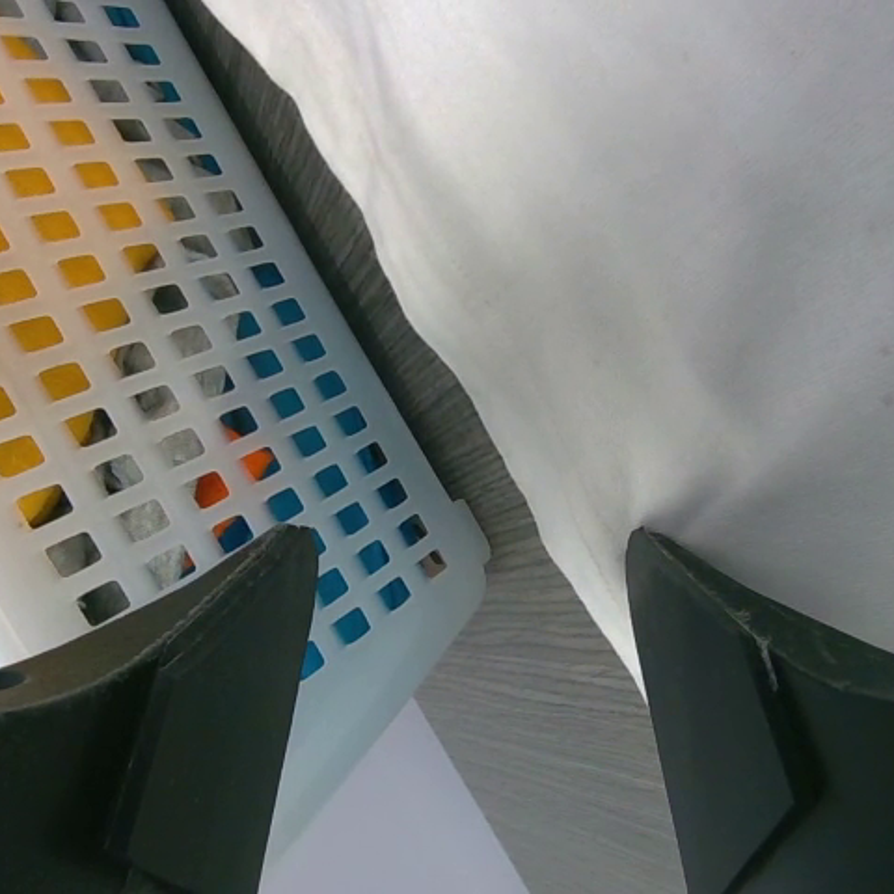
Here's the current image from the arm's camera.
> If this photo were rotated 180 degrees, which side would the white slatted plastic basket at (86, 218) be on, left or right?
right
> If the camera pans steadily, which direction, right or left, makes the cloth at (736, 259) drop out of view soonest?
left
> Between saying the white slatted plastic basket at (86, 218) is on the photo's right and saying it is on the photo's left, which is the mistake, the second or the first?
the first
